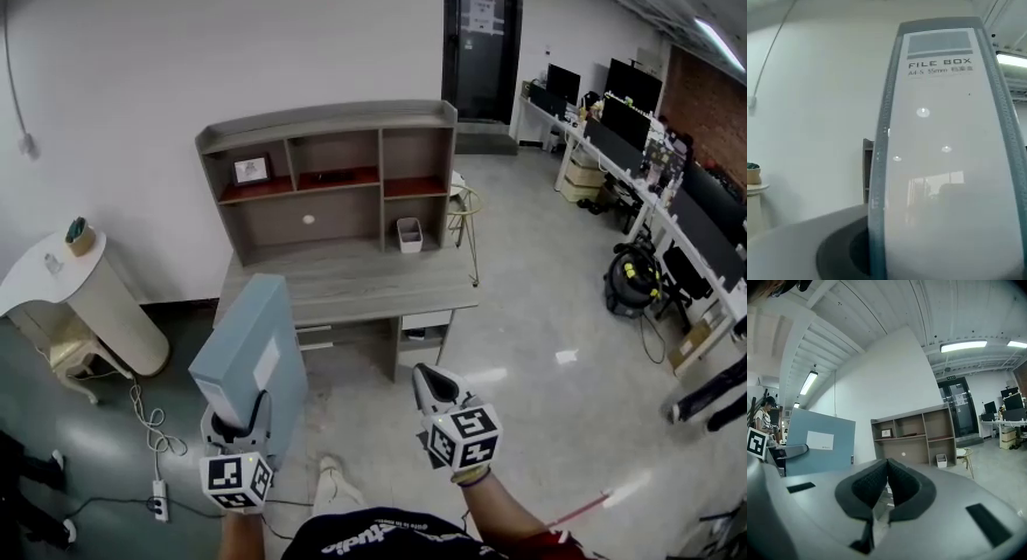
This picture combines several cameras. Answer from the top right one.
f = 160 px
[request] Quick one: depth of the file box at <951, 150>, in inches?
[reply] 2.7 inches
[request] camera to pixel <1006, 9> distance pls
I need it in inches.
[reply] 42.3 inches
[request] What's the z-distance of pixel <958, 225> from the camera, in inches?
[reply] 2.3 inches
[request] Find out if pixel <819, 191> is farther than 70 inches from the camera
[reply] nope
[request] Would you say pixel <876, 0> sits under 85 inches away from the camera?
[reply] yep
